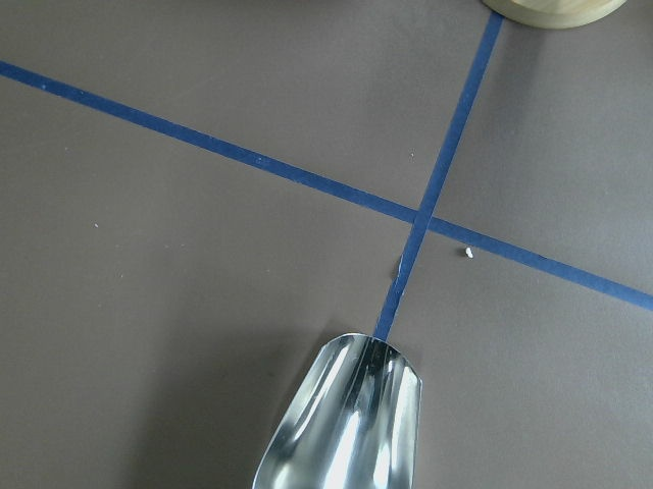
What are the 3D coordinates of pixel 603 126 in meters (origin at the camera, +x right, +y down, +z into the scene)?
(0.194, -0.082, 0.331)

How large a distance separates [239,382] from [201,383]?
2.6 cm

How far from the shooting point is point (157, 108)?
33.4cm

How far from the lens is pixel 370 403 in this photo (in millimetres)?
307

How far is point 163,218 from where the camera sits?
1.087ft

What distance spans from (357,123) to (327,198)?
0.187 ft

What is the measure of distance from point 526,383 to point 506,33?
0.810 ft

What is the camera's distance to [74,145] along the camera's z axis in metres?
0.334

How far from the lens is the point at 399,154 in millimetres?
331

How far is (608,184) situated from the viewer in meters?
0.329

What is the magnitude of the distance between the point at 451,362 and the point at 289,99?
21.6 centimetres

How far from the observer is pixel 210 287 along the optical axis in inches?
12.96

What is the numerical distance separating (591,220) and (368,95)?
0.585ft

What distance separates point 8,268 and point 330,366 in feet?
0.772

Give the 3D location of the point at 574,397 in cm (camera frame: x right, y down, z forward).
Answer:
(17.0, 10.7, 32.4)

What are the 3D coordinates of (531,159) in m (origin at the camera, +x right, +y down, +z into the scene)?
(0.142, -0.059, 0.331)

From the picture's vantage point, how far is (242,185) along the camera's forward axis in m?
0.332

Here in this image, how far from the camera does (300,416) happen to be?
301 millimetres
